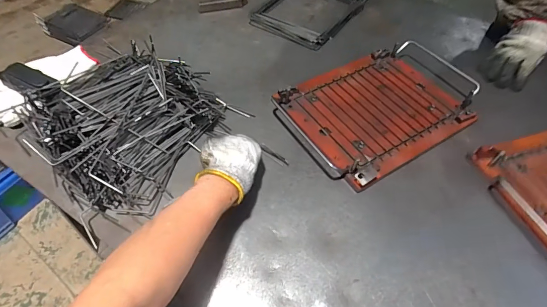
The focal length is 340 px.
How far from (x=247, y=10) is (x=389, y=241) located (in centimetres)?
63.2

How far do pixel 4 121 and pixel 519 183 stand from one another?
85.2 cm

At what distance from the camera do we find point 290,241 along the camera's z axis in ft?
1.624

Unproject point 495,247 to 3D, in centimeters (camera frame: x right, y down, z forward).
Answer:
(31.5, 13.4, 50.6)

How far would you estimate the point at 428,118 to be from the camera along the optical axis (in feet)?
2.124

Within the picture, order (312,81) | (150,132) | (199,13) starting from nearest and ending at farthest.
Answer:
(150,132) < (312,81) < (199,13)

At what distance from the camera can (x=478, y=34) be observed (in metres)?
0.891

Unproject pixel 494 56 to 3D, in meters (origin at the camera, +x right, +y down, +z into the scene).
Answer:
(0.474, -0.209, 0.761)

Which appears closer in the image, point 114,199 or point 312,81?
point 114,199

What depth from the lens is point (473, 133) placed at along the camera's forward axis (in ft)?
2.111

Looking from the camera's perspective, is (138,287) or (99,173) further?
(99,173)

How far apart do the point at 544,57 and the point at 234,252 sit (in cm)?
76.2

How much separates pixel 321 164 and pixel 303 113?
0.343 ft

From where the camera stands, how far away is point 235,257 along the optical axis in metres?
0.476

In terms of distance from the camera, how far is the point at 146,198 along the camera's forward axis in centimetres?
50.8

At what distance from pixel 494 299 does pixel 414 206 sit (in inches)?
5.86

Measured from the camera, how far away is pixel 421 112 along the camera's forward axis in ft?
2.148

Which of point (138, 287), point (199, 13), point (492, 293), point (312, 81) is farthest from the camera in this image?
point (199, 13)

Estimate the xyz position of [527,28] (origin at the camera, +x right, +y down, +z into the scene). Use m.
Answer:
(0.542, -0.268, 0.762)

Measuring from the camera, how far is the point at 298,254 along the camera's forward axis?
1.590 feet

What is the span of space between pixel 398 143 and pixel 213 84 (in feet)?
1.174

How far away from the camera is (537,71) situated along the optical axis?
29.39 inches

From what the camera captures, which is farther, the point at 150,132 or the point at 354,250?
the point at 150,132
